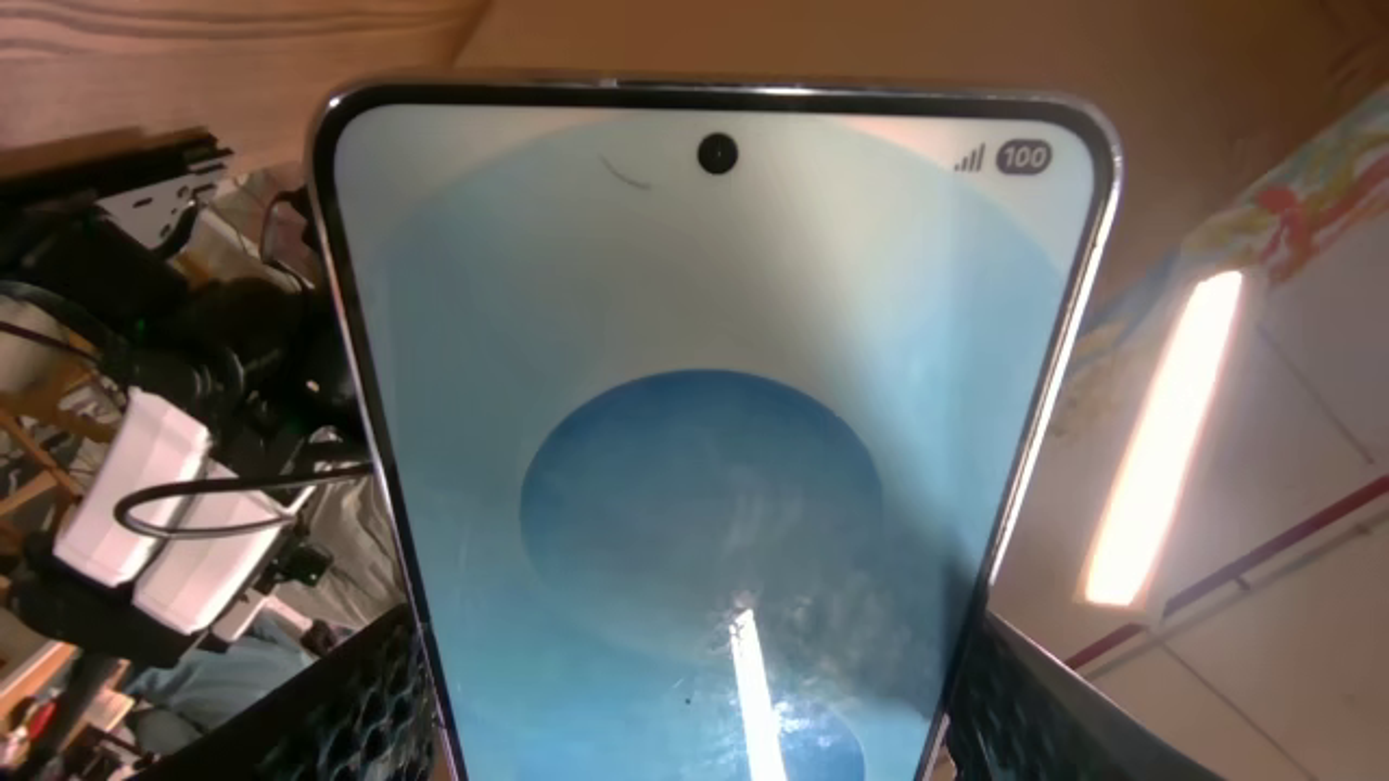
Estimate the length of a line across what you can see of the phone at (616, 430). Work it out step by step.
Physical size ≈ 6.7 cm
Endpoints: (370, 430), (1040, 430)
Apparent size = 1040 − 370 = 670 px
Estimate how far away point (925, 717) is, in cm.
9.0
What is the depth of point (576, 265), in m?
0.062
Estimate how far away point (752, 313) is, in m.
0.064
